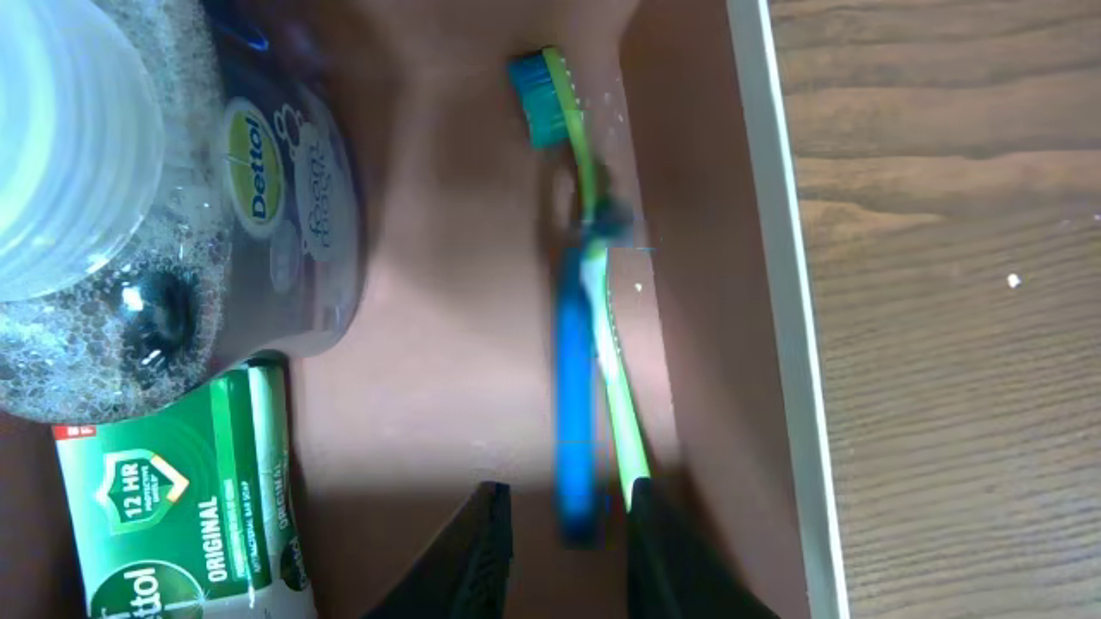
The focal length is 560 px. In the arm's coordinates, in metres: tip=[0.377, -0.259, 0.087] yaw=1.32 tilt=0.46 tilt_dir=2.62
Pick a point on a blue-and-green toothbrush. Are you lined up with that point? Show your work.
Blue-and-green toothbrush: pixel (582, 294)
Going straight down, the gripper lands at: (515, 405)
Offset right in the image ≈ 0.022 m
Offset up in the image ≈ 0.038 m
Image right, in the arm's axes = (cos(yaw), sin(yaw)) = (cos(1.32), sin(1.32)) = (0.248, 0.969)
Image up, in the arm's axes = (-sin(yaw), cos(yaw)) = (-0.969, 0.248)
Move = offset right × image right + offset up × image up = 0.022 × (0.248, 0.969) + 0.038 × (-0.969, 0.248) = (-0.031, 0.031) m
New position = tip + move = (0.377, -0.259) + (-0.031, 0.031) = (0.346, -0.228) m
Length of the move = √((-0.031)² + 0.031²) = 0.044 m
Lined up (within 0.02 m)? 0.044 ≥ 0.02, so no
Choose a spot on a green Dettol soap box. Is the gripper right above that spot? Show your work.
Green Dettol soap box: pixel (181, 508)
Going straight down, the gripper lands at: (515, 405)
Offset right in the image ≈ -0.091 m
Offset up in the image ≈ -0.021 m
Image right, in the arm's axes = (cos(yaw), sin(yaw)) = (cos(1.32), sin(1.32)) = (0.248, 0.969)
Image up, in the arm's axes = (-sin(yaw), cos(yaw)) = (-0.969, 0.248)
Move = offset right × image right + offset up × image up = -0.091 × (0.248, 0.969) + (-0.021) × (-0.969, 0.248) = (-0.002, -0.093) m
New position = tip + move = (0.377, -0.259) + (-0.002, -0.093) = (0.375, -0.352) m
Length of the move = √((-0.002)² + (-0.093)²) = 0.093 m
Lined up (within 0.02 m)? 0.093 ≥ 0.02, so no
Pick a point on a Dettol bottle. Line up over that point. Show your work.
Dettol bottle: pixel (276, 189)
Going straight down, the gripper lands at: (515, 405)
Offset right in the image ≈ -0.051 m
Offset up in the image ≈ 0.056 m
Image right, in the arm's axes = (cos(yaw), sin(yaw)) = (cos(1.32), sin(1.32)) = (0.248, 0.969)
Image up, in the arm's axes = (-sin(yaw), cos(yaw)) = (-0.969, 0.248)
Move = offset right × image right + offset up × image up = -0.051 × (0.248, 0.969) + 0.056 × (-0.969, 0.248) = (-0.067, -0.036) m
New position = tip + move = (0.377, -0.259) + (-0.067, -0.036) = (0.310, -0.295) m
Length of the move = √((-0.067)² + (-0.036)²) = 0.076 m
Already lined up (within 0.02 m)? 0.076 ≥ 0.02, so no
